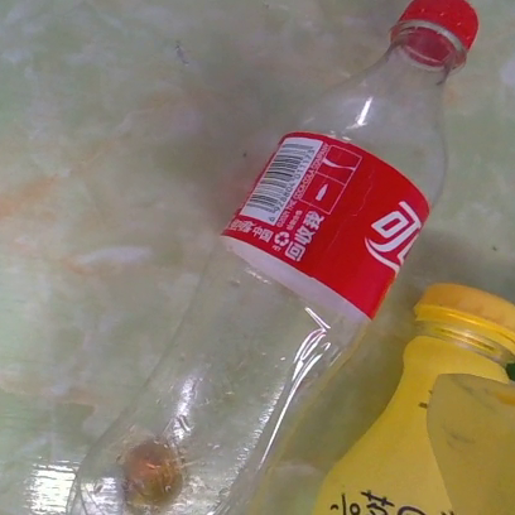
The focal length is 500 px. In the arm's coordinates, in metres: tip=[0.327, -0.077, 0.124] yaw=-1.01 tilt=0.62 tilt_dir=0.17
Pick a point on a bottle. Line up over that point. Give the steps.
Bottle: pixel (318, 240)
Where the gripper would land: (141, 298)
Gap right in the picture ≈ 0.050 m
Gap up in the picture ≈ 0.024 m
Picture right, in the arm's axes = (cos(yaw), sin(yaw)) = (cos(-1.01), sin(-1.01)) = (0.532, -0.847)
Picture up, in the arm's axes = (-sin(yaw), cos(yaw)) = (0.847, 0.532)
Move = gap right * picture right + gap up * picture up = 0.050 * (0.532, -0.847) + 0.024 * (0.847, 0.532) = (0.047, -0.030) m
Target = tip + move = (0.327, -0.077) + (0.047, -0.030) = (0.374, -0.107) m
Distance to move = sqrt(0.047^2 + (-0.030)^2) = 0.056 m
Already lined up (within 0.02 m)? 0.056 >= 0.02, so no
